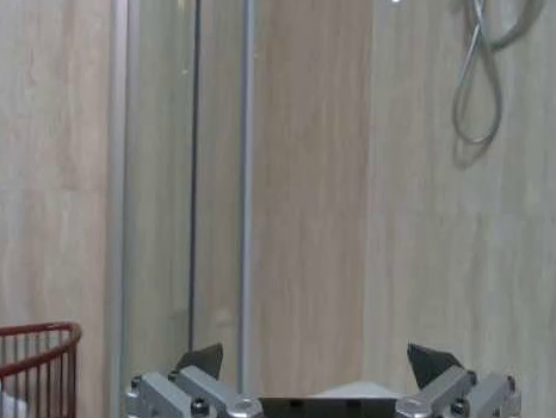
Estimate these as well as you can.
(1) In this image, is the surface at (142, 31) over 37 cm away from the camera? Return JSON.
Solution: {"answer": true}
(2) From the camera, how far is the surface at (446, 4) in centimetres? Return JSON.
Solution: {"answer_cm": 116.3}
(3) What distance separates the surface at (527, 296) from the camera in centimetres? Return JSON.
Solution: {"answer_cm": 93.9}
(4) Give me the depth of the surface at (473, 42). Report lengths in centimetres. Return JSON.
Solution: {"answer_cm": 108.6}
